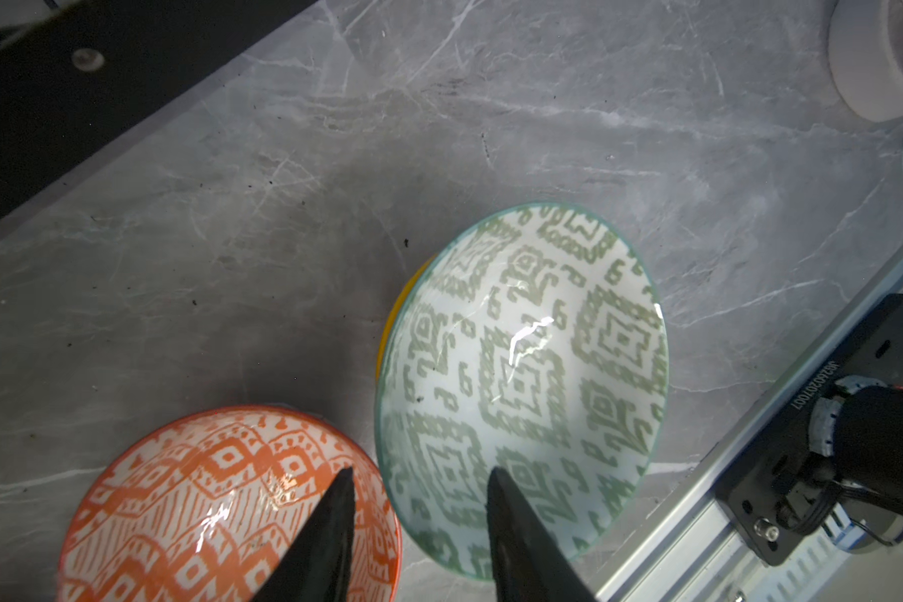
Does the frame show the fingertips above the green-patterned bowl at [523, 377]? No.
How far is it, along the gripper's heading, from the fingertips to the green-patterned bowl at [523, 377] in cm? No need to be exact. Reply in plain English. 7cm from the fingertips.
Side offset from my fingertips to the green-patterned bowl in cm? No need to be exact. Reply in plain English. 5cm right, more or less.
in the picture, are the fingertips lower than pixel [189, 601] No.
